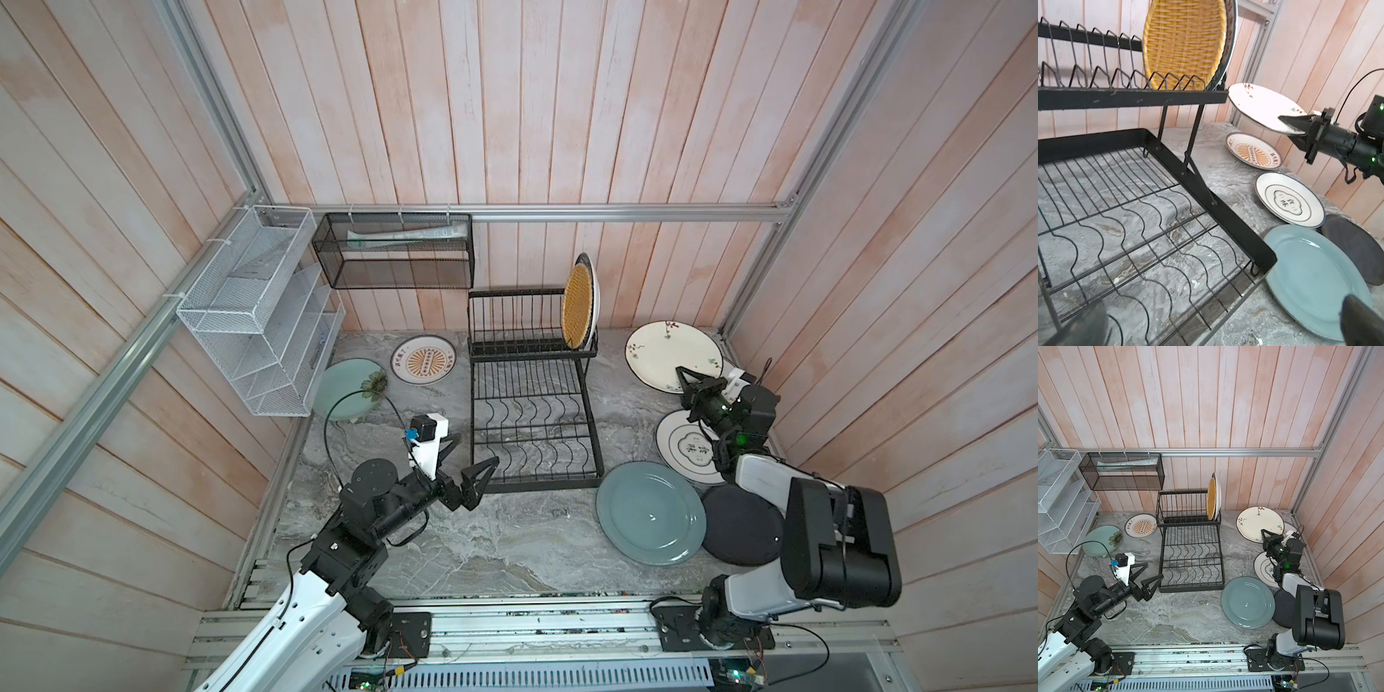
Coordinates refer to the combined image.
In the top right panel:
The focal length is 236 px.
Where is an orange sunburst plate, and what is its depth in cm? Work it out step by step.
Location: (1253, 151)
Endpoints: (1225, 138), (1280, 165)
Apparent size = √((1280 - 1225)² + (165 - 138)²) = 61 px
Physical size ≈ 19.9 cm
Depth = focal length × physical size / apparent size = 236 × 19.9 / 61 = 77.0 cm
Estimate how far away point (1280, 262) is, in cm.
45.7
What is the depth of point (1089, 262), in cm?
35.3
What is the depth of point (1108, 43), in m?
0.393
